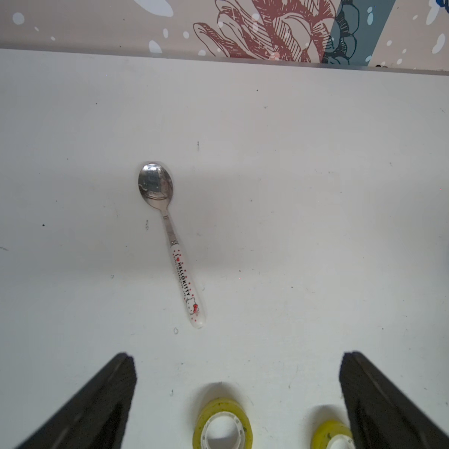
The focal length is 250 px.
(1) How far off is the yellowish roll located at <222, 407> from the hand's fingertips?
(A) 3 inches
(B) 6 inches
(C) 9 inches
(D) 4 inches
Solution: (B) 6 inches
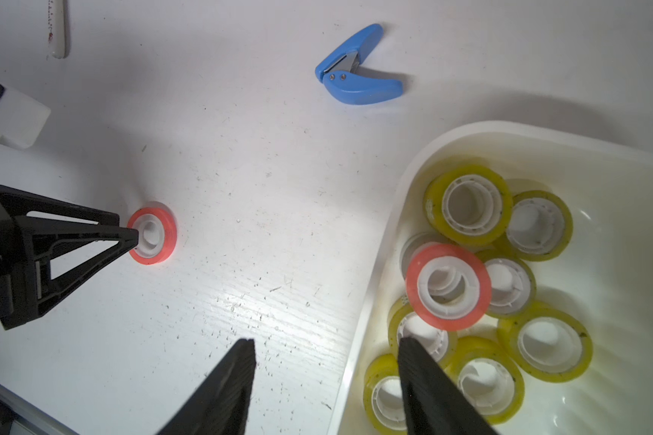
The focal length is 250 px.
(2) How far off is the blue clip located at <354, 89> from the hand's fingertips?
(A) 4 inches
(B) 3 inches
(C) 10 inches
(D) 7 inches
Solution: (D) 7 inches
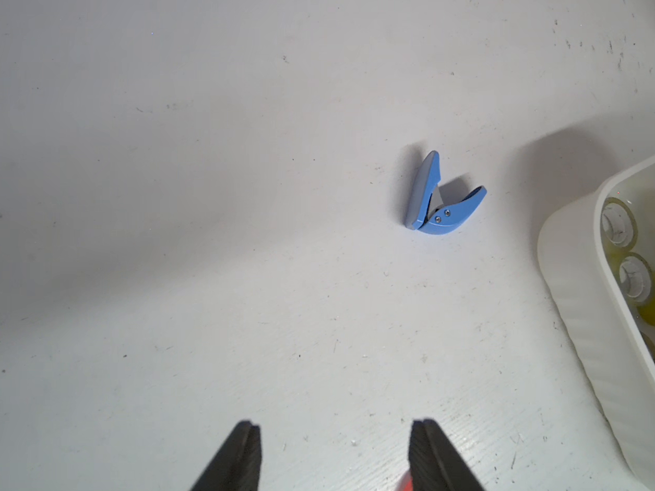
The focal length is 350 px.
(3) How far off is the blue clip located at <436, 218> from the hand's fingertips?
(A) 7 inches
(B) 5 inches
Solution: (A) 7 inches
